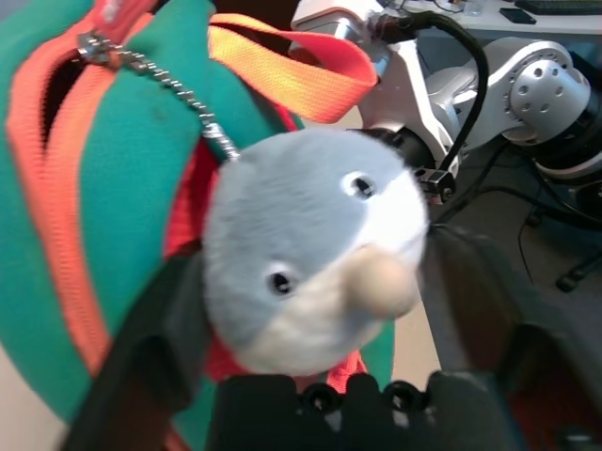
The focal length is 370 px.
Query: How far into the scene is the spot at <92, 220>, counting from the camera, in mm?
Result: In this image, the depth of the spot at <92, 220> is roughly 95 millimetres.
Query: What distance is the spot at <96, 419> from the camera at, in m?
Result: The spot at <96, 419> lies at roughly 0.063 metres from the camera.
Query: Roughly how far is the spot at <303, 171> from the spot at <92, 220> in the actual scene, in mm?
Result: The distance from the spot at <303, 171> to the spot at <92, 220> is 56 millimetres.
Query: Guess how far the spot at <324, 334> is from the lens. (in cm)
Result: In camera coordinates, the spot at <324, 334> has a depth of 9.1 centimetres.
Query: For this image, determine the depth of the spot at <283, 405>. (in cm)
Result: The z-distance from the camera to the spot at <283, 405> is 6.3 centimetres.
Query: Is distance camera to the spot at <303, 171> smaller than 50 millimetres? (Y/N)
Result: N
